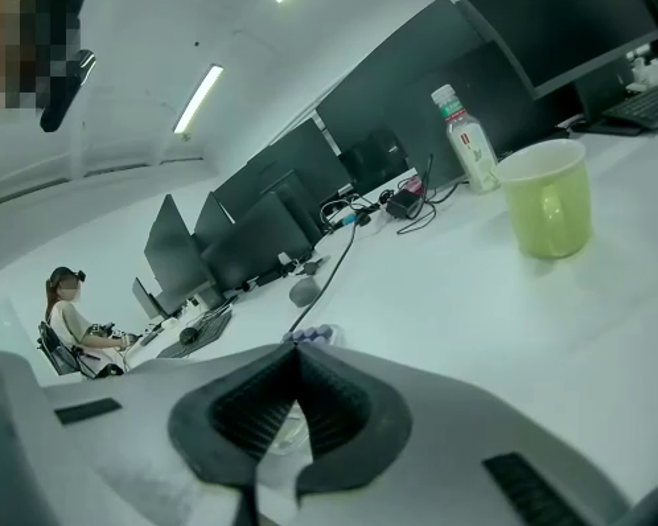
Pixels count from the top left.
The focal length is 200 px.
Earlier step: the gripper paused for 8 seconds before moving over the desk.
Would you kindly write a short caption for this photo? A gripper hovers over a white desk with a green mug, a bottle and a row of monitors.
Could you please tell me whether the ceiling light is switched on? Yes, it is on.
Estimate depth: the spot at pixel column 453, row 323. 177 mm.
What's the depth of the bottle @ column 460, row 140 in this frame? 287 mm.
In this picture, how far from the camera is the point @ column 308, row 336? 237 mm.
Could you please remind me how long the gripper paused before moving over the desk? The gripper paused for 8 seconds.
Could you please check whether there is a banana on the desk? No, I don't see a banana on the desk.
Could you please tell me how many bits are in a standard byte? Eight bits.
